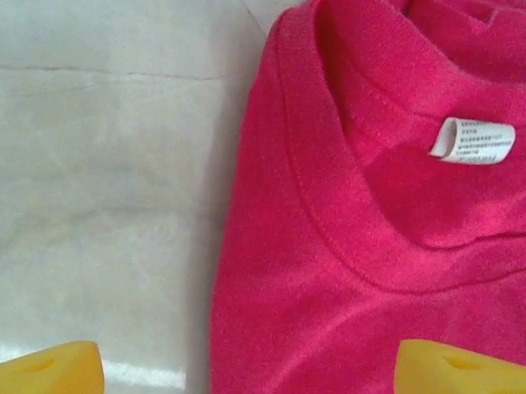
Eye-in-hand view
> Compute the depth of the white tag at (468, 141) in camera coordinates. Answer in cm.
15.5 centimetres
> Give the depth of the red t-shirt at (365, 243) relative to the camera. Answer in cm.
15.3 centimetres
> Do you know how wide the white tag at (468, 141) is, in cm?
1.6 centimetres
